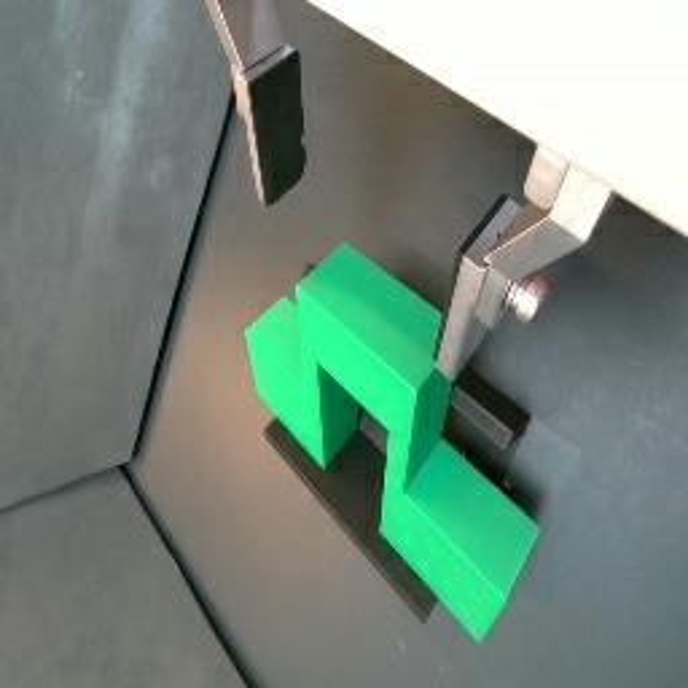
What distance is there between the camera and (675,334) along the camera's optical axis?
0.177m

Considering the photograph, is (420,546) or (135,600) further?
(135,600)

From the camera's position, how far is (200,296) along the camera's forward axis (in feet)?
1.128

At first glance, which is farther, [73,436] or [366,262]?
[73,436]

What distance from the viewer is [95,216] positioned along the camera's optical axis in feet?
1.071

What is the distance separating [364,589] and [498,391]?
0.126m

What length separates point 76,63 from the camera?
0.982ft

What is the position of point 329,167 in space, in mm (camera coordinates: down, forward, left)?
(-86, 275, 5)

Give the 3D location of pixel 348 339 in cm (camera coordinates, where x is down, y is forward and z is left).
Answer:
(-0.1, 15.9, -0.4)

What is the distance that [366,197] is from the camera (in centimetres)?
26.0

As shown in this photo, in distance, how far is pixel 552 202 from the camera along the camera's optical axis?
0.090 meters

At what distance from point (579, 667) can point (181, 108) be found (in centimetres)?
35.9

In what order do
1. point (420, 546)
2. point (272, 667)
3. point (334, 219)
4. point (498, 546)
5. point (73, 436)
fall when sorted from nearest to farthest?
point (498, 546), point (420, 546), point (334, 219), point (272, 667), point (73, 436)

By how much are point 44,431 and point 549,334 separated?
1.312 ft

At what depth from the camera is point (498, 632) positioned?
0.216m

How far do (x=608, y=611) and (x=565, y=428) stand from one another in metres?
0.064

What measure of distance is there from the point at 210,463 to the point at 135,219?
0.158m

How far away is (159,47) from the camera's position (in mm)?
303

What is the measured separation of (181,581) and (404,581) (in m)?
0.217

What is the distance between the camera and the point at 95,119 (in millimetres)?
310

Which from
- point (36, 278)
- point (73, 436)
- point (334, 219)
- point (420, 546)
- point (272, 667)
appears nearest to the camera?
point (420, 546)

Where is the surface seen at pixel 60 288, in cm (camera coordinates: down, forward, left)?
(-3.3, 33.7, 22.4)

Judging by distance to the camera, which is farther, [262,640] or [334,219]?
[262,640]
